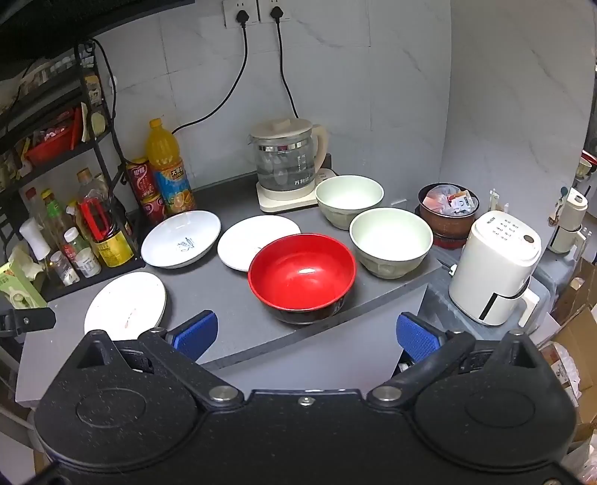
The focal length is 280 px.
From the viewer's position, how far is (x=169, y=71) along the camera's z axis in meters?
0.514

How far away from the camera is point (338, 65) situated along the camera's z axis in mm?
672

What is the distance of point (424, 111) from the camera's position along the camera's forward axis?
872 mm

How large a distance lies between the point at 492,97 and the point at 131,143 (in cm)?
112.8

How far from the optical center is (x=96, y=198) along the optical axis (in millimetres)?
456

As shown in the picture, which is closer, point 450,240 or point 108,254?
point 108,254

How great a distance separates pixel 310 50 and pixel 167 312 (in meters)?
0.730

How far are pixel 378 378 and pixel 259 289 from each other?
0.548 meters

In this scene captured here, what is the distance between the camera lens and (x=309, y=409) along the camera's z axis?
0.170 ft

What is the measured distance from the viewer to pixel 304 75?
65.8 cm

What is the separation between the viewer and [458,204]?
0.830 metres

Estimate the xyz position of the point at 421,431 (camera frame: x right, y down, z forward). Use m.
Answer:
(0.023, 0.036, 0.042)

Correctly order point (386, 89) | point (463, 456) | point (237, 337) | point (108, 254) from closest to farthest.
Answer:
point (463, 456) < point (237, 337) < point (108, 254) < point (386, 89)

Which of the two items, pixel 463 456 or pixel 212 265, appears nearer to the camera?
pixel 463 456

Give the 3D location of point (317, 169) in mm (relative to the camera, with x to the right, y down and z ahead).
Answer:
(30, -212, 735)

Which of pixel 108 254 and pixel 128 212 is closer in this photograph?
pixel 108 254

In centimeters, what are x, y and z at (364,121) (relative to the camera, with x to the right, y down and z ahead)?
(18.7, -40.6, 81.3)

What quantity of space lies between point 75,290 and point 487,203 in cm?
135.6

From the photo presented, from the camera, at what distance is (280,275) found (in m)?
0.473

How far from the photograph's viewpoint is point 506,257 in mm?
502

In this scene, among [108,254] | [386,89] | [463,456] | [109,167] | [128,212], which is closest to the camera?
[463,456]

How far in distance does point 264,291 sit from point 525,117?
920 millimetres

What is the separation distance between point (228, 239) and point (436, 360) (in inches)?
21.45
